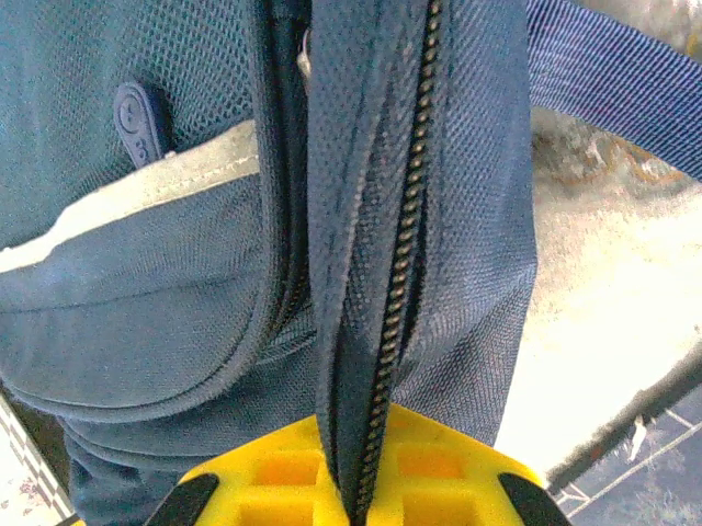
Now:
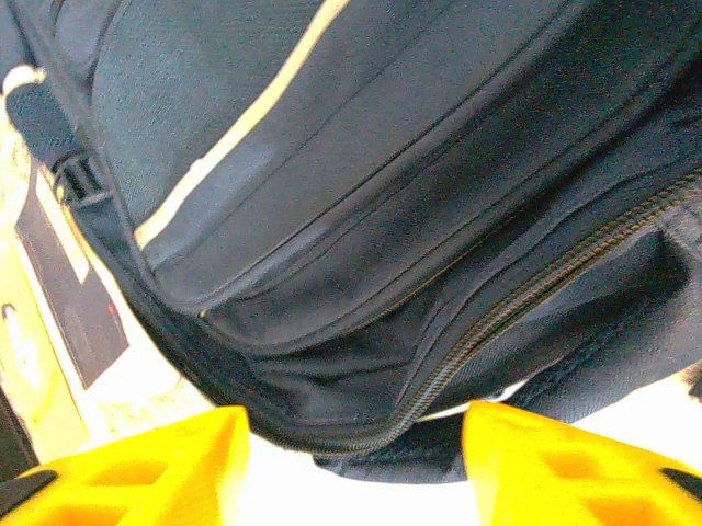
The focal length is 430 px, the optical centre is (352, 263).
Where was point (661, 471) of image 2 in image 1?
on the gripper
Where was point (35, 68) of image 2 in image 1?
out of view
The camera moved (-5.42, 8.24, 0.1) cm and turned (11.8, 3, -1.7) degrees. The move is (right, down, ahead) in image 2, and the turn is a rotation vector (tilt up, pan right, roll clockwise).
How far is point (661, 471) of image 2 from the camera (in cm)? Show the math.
Same point in image 1: it moves with the camera, so can't triangulate
Estimated depth ≈ 6.2 cm
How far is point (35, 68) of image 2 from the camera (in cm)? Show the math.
Same point in image 1: out of view, so can't triangulate
Estimated depth ≈ 27.5 cm
